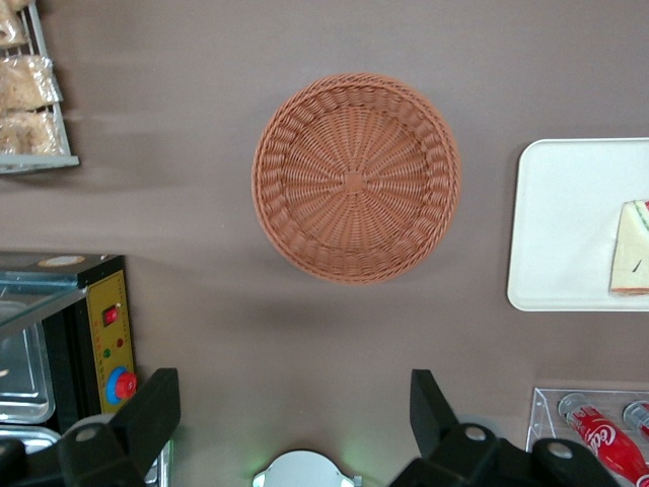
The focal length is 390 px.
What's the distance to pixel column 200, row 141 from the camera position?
Approximately 23.7 inches.
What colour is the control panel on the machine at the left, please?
Yellow
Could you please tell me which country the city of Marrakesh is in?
Marrakesh is in Morocco.
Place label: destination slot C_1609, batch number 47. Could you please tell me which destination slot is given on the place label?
C_1609
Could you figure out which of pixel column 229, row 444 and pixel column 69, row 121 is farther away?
Pixel column 229, row 444.
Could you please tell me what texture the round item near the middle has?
A woven wicker texture
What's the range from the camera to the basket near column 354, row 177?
Approximately 23.2 inches.
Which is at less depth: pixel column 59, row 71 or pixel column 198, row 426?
Pixel column 59, row 71.
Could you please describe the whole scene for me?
A robot's black gripper fingers reach in from the bottom of the view over a plain grey-brown surface with various items set out on it. A round woven item sits near the middle, with packaged food on a rack at the upper left and a dark machine with a control panel below it. On the right there is a tray holding a wedge-shaped piece of food, and a clear container with bottles beneath it.
